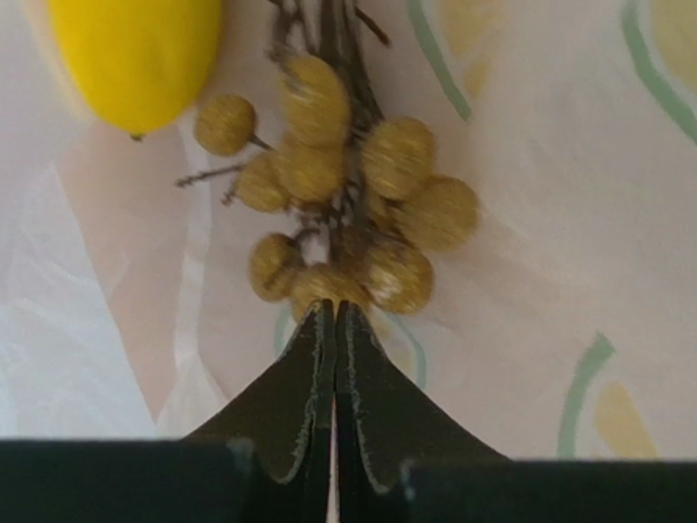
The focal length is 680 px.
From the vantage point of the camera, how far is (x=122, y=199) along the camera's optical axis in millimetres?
311

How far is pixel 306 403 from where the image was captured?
0.301 feet

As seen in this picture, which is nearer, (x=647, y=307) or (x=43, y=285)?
(x=647, y=307)

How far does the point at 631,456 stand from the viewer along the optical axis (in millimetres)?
241

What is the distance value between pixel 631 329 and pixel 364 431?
0.178m

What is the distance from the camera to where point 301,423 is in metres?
0.085

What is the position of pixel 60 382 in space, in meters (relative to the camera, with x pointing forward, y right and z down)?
(0.362, -0.154, 0.065)

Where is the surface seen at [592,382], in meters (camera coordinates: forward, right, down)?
(0.241, 0.087, 0.043)

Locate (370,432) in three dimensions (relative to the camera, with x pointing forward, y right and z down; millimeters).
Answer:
(82, 3, 20)

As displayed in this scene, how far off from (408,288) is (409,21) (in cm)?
9.6

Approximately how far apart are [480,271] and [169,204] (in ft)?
0.460

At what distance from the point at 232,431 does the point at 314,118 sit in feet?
0.420

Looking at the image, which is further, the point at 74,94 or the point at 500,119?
the point at 74,94

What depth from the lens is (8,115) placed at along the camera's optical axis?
32.6 cm

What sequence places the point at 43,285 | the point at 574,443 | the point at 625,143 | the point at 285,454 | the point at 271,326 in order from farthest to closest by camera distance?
the point at 43,285, the point at 271,326, the point at 574,443, the point at 625,143, the point at 285,454

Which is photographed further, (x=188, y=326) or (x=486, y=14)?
(x=188, y=326)

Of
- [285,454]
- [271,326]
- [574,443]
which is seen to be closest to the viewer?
[285,454]

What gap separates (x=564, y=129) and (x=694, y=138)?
0.039 meters

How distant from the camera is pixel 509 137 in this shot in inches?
9.12

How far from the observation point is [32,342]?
14.26 inches

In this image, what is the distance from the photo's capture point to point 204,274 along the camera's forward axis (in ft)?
0.991

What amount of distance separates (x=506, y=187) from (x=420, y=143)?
0.174ft

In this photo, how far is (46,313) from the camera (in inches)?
13.86
